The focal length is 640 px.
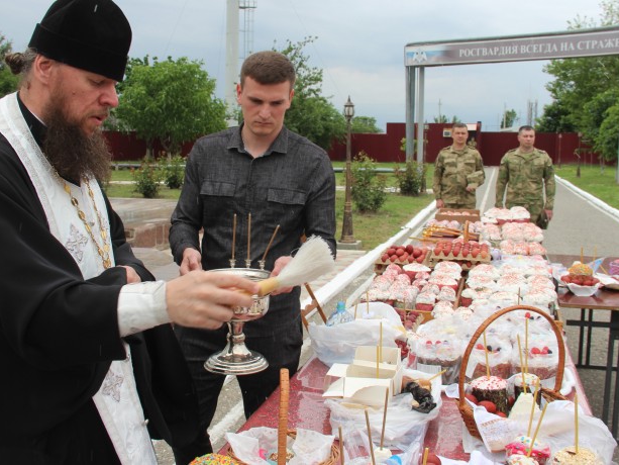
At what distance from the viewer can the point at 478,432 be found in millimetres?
2307

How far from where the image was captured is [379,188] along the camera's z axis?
59.1 ft

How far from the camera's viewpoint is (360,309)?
3719 millimetres

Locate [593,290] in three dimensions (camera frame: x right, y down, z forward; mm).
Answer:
(2091, 428, 4819)

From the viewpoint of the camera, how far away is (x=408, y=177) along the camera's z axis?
2378 cm

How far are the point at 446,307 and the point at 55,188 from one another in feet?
9.00

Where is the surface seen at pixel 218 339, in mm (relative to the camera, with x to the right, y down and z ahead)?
(-420, 491, 2949)

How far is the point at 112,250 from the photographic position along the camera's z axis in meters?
2.10

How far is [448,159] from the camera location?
11.1 meters

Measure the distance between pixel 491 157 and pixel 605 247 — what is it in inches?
1645

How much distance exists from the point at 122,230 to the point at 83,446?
2.64ft

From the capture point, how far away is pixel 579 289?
489cm

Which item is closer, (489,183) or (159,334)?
(159,334)

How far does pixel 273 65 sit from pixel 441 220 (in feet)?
18.6

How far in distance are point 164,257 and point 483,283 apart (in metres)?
5.44

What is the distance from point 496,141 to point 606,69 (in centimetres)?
942

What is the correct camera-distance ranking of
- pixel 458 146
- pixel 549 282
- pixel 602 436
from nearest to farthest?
pixel 602 436
pixel 549 282
pixel 458 146

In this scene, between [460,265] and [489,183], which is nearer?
[460,265]

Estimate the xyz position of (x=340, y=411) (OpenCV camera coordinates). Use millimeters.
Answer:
(114, 654, 2350)

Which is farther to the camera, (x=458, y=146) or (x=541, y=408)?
(x=458, y=146)

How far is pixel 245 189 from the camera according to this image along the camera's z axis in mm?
3009

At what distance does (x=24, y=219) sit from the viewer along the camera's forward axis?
144 centimetres

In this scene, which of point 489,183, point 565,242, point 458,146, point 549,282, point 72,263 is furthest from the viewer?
point 489,183
